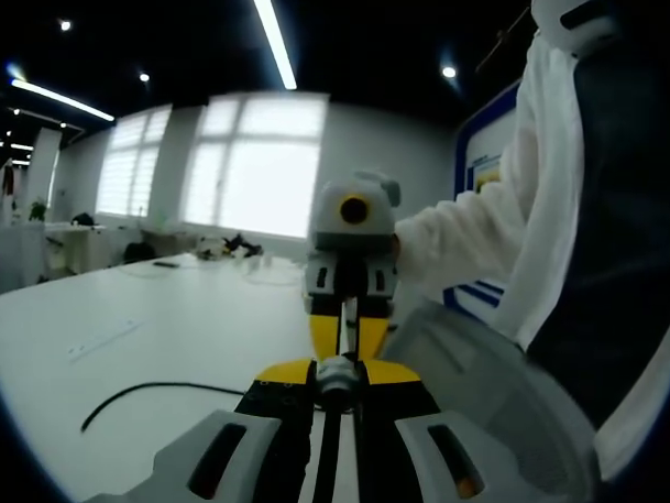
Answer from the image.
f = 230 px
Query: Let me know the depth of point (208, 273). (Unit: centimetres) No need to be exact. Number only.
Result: 112
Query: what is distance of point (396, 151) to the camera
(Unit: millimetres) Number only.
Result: 2388
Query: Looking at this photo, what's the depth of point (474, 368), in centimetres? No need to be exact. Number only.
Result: 23
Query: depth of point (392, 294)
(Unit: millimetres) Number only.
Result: 177
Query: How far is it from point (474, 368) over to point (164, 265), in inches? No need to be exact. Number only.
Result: 57
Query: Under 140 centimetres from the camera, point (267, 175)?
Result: No
